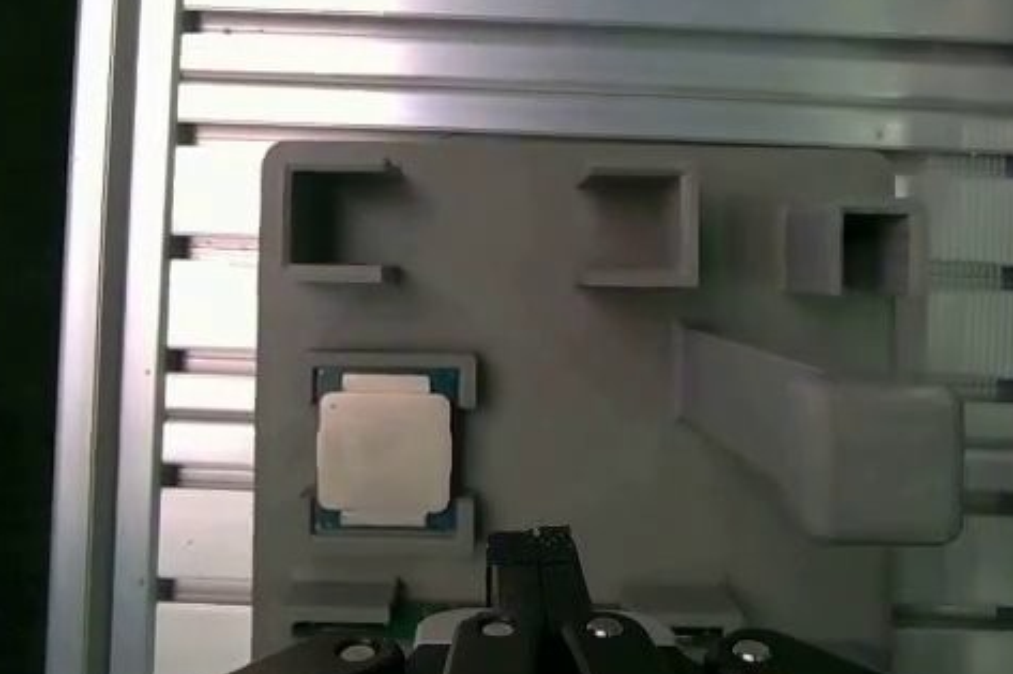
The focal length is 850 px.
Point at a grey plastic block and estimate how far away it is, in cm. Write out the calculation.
Position in the image: (859, 456)
Edges: (799, 523), (833, 379)
Size in the image = √((833 - 799)² + (523 - 379)²) = 148 px
Real size ≈ 2.7 cm
Depth = focal length · real size / size in the image = 850 · 2.7 / 148 = 15.5 cm
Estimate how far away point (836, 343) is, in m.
0.291
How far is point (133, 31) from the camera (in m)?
0.301
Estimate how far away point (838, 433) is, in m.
0.151
